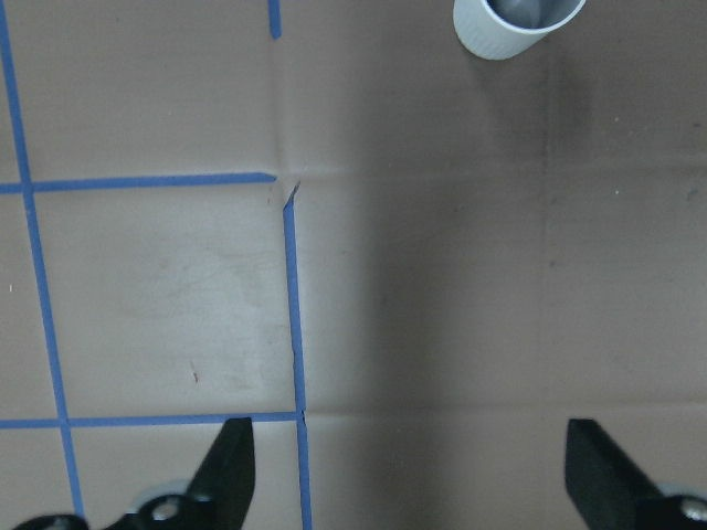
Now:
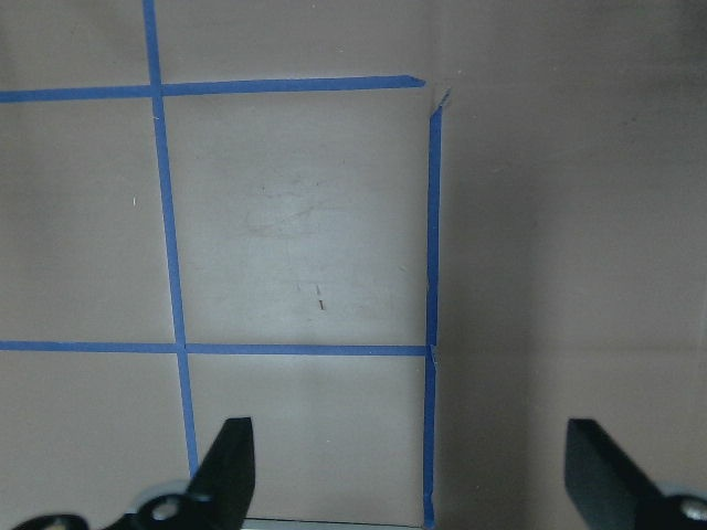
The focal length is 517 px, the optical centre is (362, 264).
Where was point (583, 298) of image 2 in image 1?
[433, 363]
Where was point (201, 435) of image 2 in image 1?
[88, 505]
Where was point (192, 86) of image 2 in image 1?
[61, 183]
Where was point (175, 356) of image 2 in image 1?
[58, 430]
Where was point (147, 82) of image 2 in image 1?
[17, 180]
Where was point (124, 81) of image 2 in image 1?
out of view
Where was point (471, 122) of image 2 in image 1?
[320, 211]
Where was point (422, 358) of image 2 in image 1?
[293, 422]
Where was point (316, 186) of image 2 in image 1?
[183, 270]
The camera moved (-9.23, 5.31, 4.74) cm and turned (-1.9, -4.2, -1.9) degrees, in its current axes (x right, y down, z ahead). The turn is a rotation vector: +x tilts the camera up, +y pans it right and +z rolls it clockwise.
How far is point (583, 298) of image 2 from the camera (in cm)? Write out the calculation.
Same point in image 1: (433, 363)
Lens distortion: small
Corrected for the turn = (433, 363) rotated by (1.9, 4.2, 1.9) degrees = (468, 349)
Shift in x = 468 - 583 = -115 px
Pixels from centre = 468 - 362 = 106 px
Depth = (focal length * move right - pixels from centre * move ahead) / shift = (517 * (-9.23) - 106 * 4.74) / (-115) = (-4771.91 - 502.44) / (-115) = -5274.35 / (-115) = 45.9 cm
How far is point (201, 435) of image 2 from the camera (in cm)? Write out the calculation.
Same point in image 1: (88, 505)
Lens distortion: small
Corrected for the turn = (88, 505) rotated by (1.9, 4.2, 1.9) degrees = (131, 468)
Shift in x = 131 - 201 = -70 px
Pixels from centre = 131 - 362 = -231 px
Depth = (focal length * move right - pixels from centre * move ahead) / shift = (517 * (-9.23) - (-231) * 4.74) / (-70) = (-4771.91 - (-1094.94)) / (-70) = -3676.97 / (-70) = 52.5 cm
